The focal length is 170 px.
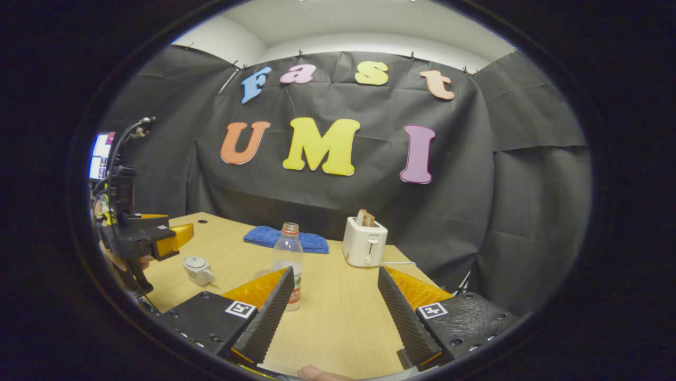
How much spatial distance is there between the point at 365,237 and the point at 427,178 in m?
0.410

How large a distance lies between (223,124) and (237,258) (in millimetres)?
1045

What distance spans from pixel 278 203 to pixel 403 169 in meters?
0.633

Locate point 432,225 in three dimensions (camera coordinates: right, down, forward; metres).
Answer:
(0.434, 0.162, 0.698)

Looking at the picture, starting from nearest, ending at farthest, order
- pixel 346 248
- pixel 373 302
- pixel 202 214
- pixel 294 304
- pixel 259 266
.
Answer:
pixel 294 304 → pixel 373 302 → pixel 259 266 → pixel 346 248 → pixel 202 214

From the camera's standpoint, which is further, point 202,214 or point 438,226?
point 202,214

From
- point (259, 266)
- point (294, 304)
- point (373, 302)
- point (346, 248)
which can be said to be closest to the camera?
point (294, 304)

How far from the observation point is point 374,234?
21.53 inches

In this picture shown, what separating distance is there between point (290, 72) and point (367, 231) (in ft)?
4.067

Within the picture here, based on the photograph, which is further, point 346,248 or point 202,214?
point 202,214

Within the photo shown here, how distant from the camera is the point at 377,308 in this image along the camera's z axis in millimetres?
323

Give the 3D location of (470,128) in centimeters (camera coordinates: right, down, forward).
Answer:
(67.0, -37.8, 60.4)

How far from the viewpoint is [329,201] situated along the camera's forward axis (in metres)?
0.789

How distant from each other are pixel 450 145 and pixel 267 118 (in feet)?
3.330

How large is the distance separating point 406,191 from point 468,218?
1.149ft

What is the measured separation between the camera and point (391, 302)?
0.311ft

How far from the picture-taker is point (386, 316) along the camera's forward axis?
0.941ft

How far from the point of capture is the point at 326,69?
80.2 cm

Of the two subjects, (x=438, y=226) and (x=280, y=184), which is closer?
(x=438, y=226)

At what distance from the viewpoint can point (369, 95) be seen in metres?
0.764

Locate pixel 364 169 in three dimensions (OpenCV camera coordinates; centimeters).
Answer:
(11.6, -13.1, 76.1)

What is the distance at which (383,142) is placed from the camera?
29.18 inches

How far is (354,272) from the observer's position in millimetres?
520
